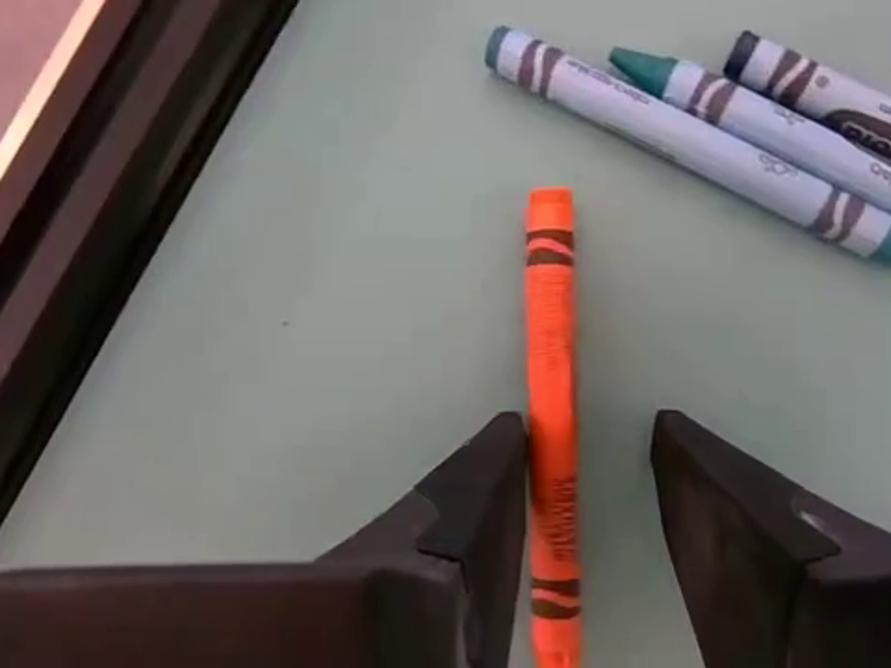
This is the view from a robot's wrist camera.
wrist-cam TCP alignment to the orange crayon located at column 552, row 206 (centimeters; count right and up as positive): -1, +4
